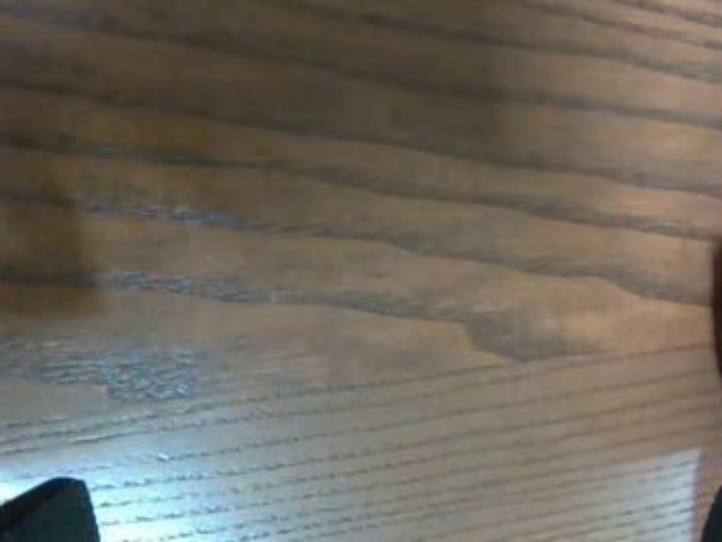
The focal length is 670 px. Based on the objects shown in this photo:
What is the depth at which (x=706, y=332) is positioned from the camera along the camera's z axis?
0.599 feet

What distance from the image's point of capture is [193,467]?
13.9cm

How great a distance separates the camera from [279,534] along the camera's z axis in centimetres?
14.8

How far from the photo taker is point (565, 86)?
0.156 m

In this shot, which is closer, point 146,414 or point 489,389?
point 146,414

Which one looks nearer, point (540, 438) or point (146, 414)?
point (146, 414)

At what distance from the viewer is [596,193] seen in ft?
0.535

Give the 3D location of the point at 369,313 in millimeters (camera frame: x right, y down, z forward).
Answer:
(2, 10, 147)

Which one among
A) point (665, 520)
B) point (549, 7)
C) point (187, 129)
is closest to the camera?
point (187, 129)

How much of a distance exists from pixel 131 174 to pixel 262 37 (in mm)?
37

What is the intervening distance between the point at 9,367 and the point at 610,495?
15.1 centimetres

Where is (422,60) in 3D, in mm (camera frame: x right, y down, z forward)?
(13, -45, 143)

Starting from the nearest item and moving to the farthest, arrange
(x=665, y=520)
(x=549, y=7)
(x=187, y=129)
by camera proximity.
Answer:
1. (x=187, y=129)
2. (x=549, y=7)
3. (x=665, y=520)

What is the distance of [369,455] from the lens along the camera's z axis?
0.153 meters

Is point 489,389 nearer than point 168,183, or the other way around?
point 168,183

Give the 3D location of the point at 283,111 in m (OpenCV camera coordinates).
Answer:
(-0.015, -0.032, 0.135)

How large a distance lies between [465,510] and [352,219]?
79 mm

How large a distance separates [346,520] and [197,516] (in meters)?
0.034

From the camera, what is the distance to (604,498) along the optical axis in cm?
17.9

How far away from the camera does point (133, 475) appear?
0.445 ft

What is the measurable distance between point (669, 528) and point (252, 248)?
148 millimetres

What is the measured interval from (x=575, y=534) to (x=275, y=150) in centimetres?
13.0

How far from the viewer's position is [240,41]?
13.0 cm
